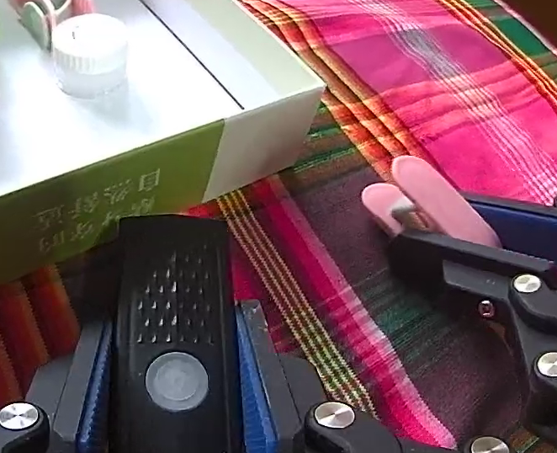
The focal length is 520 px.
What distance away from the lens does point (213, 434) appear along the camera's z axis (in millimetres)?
100

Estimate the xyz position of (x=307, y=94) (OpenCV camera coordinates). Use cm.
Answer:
(0.9, -3.6, 14.2)

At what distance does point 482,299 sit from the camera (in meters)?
0.129

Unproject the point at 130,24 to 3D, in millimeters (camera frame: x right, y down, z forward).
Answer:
(-58, -82, 194)

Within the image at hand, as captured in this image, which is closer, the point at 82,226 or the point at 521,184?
the point at 82,226

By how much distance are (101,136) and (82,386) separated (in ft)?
0.311

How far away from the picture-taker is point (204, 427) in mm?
100

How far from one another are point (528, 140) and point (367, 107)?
87 mm

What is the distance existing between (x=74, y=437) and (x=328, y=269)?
0.313ft

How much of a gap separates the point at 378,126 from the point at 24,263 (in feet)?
0.453

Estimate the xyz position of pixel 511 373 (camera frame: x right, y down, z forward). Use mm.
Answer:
(76, 47, 150)

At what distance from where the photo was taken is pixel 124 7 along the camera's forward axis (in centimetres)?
20.0

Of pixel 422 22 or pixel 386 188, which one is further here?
pixel 422 22

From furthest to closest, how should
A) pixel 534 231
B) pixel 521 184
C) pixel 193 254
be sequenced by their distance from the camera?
1. pixel 521 184
2. pixel 534 231
3. pixel 193 254

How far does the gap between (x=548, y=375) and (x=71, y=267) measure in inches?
4.70

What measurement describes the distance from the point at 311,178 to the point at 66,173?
3.54 inches

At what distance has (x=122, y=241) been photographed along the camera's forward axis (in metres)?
0.117

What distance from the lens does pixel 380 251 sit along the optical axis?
16.4 centimetres

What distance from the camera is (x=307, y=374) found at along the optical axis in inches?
3.87

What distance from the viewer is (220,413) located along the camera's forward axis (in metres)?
0.102

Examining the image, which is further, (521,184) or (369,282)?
(521,184)

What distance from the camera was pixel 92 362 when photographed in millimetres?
93

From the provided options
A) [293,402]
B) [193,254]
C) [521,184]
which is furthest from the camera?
[521,184]
